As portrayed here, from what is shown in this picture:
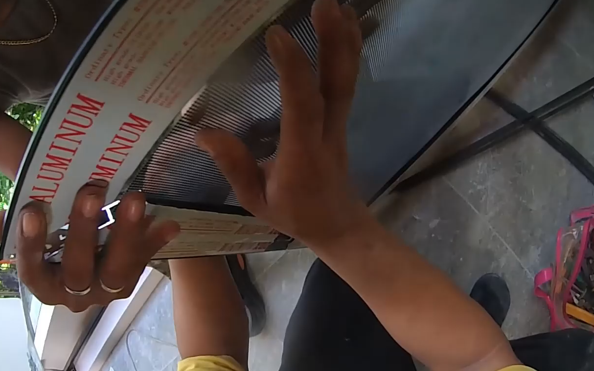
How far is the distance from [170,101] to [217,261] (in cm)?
23.4

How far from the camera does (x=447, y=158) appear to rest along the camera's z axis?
0.631 metres

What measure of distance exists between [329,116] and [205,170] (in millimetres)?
81

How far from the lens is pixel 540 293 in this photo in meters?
0.477

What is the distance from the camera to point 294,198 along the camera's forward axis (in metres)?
0.177

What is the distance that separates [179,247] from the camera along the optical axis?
238 mm

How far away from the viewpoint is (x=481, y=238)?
1.895 ft

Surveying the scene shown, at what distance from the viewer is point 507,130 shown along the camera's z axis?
578 mm

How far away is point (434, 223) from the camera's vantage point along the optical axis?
0.633 meters

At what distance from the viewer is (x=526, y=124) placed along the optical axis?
21.83 inches

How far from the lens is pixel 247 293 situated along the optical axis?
74.1 centimetres

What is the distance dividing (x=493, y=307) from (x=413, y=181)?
34.6 centimetres

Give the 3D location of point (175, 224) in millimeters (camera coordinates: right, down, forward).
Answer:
(-74, 23, 173)

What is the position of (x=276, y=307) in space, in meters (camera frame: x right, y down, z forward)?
(-0.052, 0.324, 0.752)

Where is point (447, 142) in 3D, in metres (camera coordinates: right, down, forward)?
(0.350, -0.105, 0.632)
